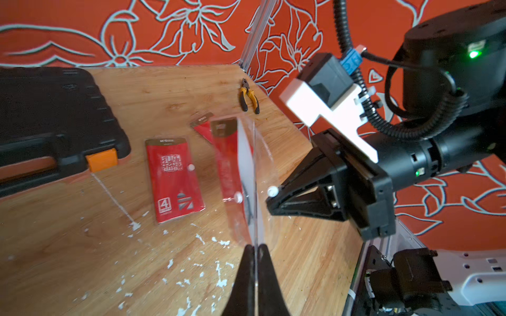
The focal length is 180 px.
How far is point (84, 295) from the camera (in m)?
0.213
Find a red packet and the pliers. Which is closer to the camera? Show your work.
Red packet: at (178, 201), depth: about 31.3 cm
Pliers: at (245, 90), depth: about 60.7 cm
Comparison: 31.3 < 60.7
Answer: red packet
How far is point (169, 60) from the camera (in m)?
0.539
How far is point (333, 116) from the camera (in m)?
0.143
